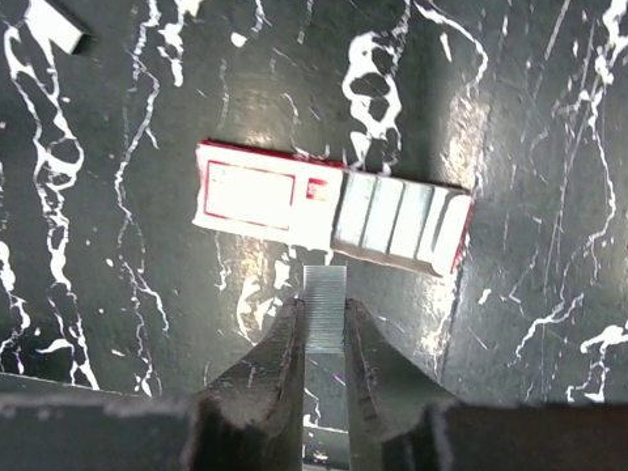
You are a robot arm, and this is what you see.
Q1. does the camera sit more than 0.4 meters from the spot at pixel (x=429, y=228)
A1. No.

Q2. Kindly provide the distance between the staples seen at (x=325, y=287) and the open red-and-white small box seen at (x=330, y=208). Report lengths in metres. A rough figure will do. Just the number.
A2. 0.09

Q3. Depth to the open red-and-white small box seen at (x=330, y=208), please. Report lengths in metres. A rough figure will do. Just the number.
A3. 0.23

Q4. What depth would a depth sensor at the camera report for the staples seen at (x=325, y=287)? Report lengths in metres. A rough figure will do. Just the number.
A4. 0.15

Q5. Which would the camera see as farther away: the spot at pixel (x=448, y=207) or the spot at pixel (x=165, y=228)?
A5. spot at pixel (x=165, y=228)

